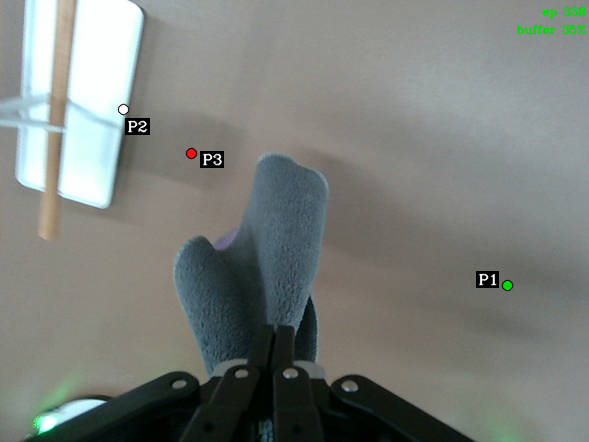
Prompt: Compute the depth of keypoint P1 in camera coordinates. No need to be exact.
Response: 562 mm

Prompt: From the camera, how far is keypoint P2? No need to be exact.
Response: 407 mm

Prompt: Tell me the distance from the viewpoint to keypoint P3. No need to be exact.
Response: 440 mm

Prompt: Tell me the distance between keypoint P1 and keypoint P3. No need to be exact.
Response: 513 mm

